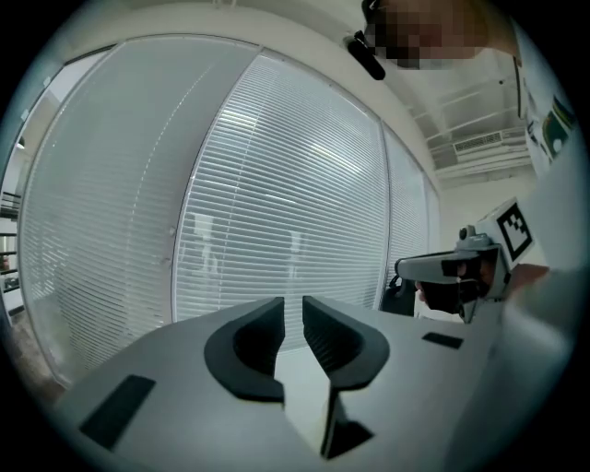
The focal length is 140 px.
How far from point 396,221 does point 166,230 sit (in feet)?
4.199

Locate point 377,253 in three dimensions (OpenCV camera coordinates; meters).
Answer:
(0.516, 0.122, 0.787)

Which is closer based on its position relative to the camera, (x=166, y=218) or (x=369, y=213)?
(x=166, y=218)

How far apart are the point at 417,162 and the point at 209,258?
7.382 feet

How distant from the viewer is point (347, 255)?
2.174 feet

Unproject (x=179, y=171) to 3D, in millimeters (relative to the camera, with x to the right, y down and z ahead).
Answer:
(-371, -199, 349)

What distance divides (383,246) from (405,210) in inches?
18.41

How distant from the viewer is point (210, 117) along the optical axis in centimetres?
38.3

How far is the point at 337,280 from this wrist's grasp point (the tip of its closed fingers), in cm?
59.0

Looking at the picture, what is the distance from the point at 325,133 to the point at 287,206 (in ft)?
1.561

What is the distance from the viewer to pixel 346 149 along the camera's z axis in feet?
2.258

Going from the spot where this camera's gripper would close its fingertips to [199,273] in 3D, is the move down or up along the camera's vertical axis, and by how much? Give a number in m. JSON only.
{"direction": "down", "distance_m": 0.072}

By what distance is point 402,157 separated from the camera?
1.063 meters

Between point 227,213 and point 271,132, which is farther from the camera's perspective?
point 271,132

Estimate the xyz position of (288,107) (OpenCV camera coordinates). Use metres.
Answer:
(-0.032, -0.608, 0.531)

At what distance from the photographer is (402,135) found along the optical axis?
45.00 inches

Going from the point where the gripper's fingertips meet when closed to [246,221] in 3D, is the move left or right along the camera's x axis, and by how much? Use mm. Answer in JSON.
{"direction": "left", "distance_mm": 170}

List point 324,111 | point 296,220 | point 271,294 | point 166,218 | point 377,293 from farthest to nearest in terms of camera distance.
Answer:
point 377,293 > point 324,111 > point 296,220 > point 271,294 > point 166,218

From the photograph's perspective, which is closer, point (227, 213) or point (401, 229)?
point (227, 213)

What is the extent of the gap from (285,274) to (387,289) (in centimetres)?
66.6

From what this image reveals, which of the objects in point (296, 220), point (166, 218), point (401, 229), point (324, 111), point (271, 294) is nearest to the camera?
point (166, 218)

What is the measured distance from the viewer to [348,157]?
2.276 feet

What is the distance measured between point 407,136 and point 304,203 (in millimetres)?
1825

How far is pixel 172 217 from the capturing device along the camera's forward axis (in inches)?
13.54

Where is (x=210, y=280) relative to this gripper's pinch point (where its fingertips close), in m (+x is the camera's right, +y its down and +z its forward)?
(-0.277, 0.098, 0.283)

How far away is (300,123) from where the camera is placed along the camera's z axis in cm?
55.8

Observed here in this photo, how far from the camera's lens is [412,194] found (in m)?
1.097
